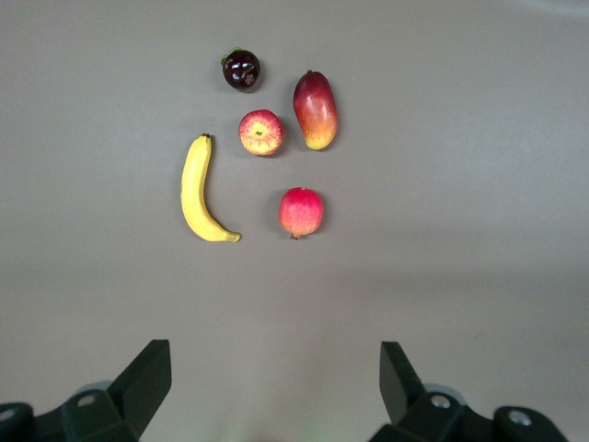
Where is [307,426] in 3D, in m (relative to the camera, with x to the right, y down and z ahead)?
(0.020, 0.397, 0.698)

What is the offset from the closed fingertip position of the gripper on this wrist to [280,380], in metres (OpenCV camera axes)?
(-0.023, 0.238, 0.521)

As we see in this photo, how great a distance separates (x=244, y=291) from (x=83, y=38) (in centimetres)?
52.3

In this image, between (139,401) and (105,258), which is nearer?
(139,401)

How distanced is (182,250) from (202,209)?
0.097 metres

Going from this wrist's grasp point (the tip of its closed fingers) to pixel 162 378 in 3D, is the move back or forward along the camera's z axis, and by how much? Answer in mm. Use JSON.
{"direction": "back", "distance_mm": 20}

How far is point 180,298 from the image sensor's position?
670mm

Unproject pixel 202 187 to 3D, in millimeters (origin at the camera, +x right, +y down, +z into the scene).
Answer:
(-165, -65, 617)

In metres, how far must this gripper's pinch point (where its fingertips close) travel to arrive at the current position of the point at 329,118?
0.466

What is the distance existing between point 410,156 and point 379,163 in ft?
0.181

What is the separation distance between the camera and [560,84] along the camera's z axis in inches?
23.37

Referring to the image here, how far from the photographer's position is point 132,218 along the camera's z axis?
0.652 metres

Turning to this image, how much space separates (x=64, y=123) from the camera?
0.630 m

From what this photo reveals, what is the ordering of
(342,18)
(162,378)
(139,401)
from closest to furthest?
(139,401) → (162,378) → (342,18)

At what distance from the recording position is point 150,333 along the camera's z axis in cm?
68.2

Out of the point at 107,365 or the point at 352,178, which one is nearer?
the point at 352,178

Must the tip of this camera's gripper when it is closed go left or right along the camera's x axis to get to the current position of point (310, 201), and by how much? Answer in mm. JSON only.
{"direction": "right", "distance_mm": 31}

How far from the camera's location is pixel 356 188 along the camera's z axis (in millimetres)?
629

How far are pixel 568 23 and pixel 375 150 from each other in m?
0.370

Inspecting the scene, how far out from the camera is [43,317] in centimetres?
68.4

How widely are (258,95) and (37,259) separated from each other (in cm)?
51.5

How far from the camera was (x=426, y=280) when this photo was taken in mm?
648

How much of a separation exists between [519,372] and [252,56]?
0.743 m

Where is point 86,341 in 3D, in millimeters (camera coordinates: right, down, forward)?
(-410, 226, 688)

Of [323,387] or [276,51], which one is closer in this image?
[276,51]

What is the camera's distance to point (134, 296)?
0.672 m

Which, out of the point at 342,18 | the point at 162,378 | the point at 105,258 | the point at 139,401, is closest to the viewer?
the point at 139,401
